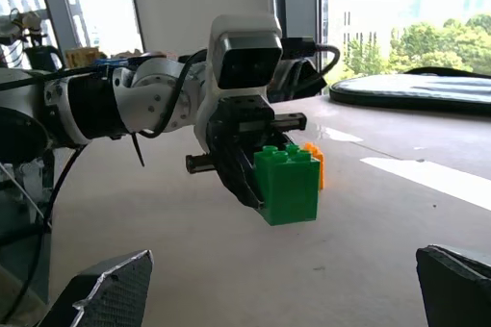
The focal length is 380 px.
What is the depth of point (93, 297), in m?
0.07
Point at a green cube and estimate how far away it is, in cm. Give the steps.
Position in the image: (288, 174)
Opposite edges: (286, 149), (291, 222)
Apparent span = √((291 − 286)² + (222 − 149)²) = 73 px
Physical span ≈ 4.5 cm
Distance from the camera = focal length × physical span / apparent span = 380 × 4.5 / 73 = 23.4 cm
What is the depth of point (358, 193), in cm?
37.2
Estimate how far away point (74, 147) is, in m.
0.37
